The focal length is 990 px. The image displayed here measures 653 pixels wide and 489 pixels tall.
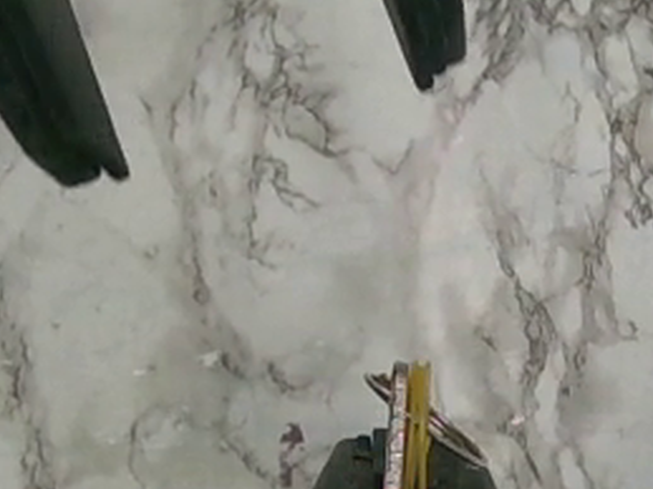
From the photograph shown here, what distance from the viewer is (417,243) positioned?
0.410 metres

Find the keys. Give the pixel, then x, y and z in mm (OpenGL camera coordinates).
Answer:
(407, 439), at (10, -23, -117)

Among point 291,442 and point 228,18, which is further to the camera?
point 228,18

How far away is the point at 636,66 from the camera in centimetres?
43.2

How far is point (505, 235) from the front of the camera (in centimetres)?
40.8

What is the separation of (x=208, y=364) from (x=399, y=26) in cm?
29.5

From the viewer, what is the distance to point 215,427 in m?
0.390

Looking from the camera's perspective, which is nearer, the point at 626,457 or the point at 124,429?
the point at 626,457

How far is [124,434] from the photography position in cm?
39.2

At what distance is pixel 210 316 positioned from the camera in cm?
40.7

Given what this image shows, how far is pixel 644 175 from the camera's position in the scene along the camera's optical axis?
0.412 meters

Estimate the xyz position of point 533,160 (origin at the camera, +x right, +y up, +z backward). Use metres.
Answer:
(0.089, 0.036, -0.420)

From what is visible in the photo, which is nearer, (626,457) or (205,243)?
(626,457)

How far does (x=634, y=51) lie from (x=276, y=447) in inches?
9.16

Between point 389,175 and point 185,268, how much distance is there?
93 mm

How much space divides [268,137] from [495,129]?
3.82 inches

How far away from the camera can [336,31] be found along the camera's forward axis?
45.2 centimetres

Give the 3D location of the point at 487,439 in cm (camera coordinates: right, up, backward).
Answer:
(6.3, -7.6, -37.7)
